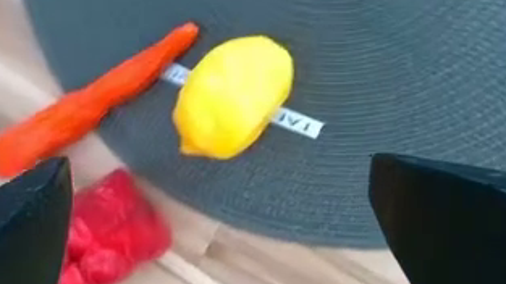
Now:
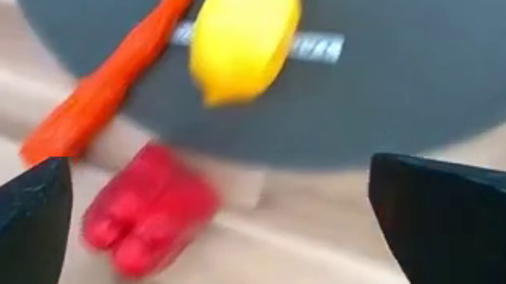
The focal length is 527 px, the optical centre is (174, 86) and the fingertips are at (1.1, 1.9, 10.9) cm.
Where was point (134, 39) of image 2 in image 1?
[128, 68]
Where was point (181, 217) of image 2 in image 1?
[132, 247]
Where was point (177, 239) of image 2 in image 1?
[123, 267]
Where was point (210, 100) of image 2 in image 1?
[188, 147]
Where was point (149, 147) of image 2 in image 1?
[118, 173]
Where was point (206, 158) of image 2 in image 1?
[168, 198]
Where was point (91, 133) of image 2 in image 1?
[65, 144]
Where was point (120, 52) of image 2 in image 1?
[110, 77]
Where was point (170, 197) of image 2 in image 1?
[126, 226]
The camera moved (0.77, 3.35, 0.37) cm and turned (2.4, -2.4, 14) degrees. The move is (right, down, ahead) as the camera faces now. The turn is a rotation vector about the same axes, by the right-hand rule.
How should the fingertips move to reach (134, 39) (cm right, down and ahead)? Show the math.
In image 1: (128, 68)
Lens distortion: small
With the camera's turn undone = (128, 68) rotated by (-2.4, 2.4, -14) degrees = (150, 99)
Parallax in y = 99 - 39 = 60 px
Pixels from centre = 99 - 86 = 13 px
Depth = (focal length * move down - pixels from centre * move ahead) / parallax = (527 * 3.35 - 13 * 0.37) / 60 = (1765.45 - 4.81) / 60 = 1760.64 / 60 = 29.3 cm
Right of the camera = (x - centre x) * depth / focal length = (134 - 174) * 29.3 / 527 = -2.2 cm
Down from the camera = (y - centre y) * depth / focal length = (39 - 86) * 29.3 / 527 = -2.6 cm
From the fingertips = (right, down, depth) - fingertips = (-2.2, -2.6, 29.3) - (1.1, 1.9, 10.9) = (-3.3, -4.5, 18.4) cm
Between the fingers? no
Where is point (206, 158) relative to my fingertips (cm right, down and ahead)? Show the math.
In image 1: (168, 198)
Lens distortion: small
With the camera's turn undone = (168, 198) rotated by (-2.4, 2.4, -14) degrees = (220, 217)
Parallax in y = 217 - 158 = 59 px
Pixels from centre = 217 - 86 = 131 px
Depth = (focal length * move down - pixels from centre * move ahead) / parallax = (527 * 3.35 - 131 * 0.37) / 59 = (1765.45 - 48.47) / 59 = 1716.98 / 59 = 29.1 cm
Right of the camera = (x - centre x) * depth / focal length = (206 - 174) * 29.1 / 527 = 1.8 cm
Down from the camera = (y - centre y) * depth / focal length = (158 - 86) * 29.1 / 527 = 4.0 cm
From the fingertips = (right, down, depth) - fingertips = (1.8, 4.0, 29.1) - (1.1, 1.9, 10.9) = (0.7, 2.1, 18.2) cm
Between the fingers? no
